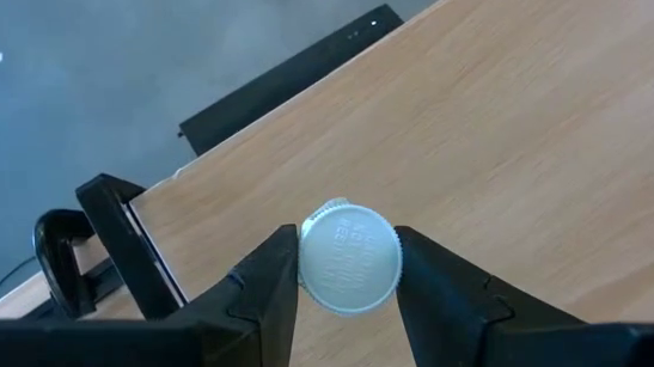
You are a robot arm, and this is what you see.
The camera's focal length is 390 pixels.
**Question:** Can you measure the surface at (254, 43) to the pale medicine bottle @ (349, 260)?
**Answer:** ~101.0 cm.

**Question:** What is the direct line distance between the surface at (619, 169) and the surface at (285, 215)?
**Answer:** ~14.1 cm.

**Question:** Does the camera see the surface at (285, 215) from a shorter distance than the pale medicine bottle @ (349, 260)?
**Answer:** Nope.

**Question:** If I'm looking through this camera, how far away is the surface at (153, 276)?
**Answer:** ~12.3 cm.

**Question:** What's the straight distance from the surface at (487, 295) over to the surface at (153, 276)?
**Answer:** ~10.0 cm.

**Question:** Please report the distance between the lens and the surface at (619, 169).
**Answer:** ~16.3 cm.

**Question:** Please tell me the depth of the surface at (252, 281) as seen from the camera.
**Answer:** ~7.2 cm.

